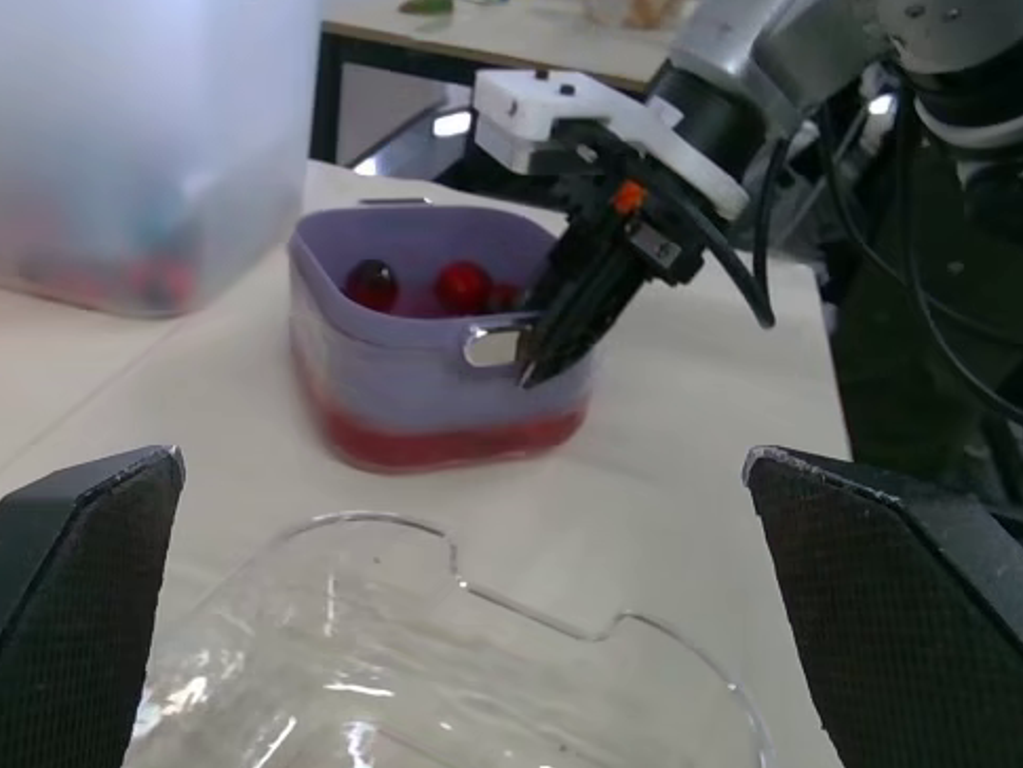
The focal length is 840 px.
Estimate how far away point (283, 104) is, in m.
0.537
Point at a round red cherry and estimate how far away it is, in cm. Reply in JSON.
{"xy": [462, 285], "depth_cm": 47.4}
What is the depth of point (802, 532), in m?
0.087
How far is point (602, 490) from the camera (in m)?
0.407
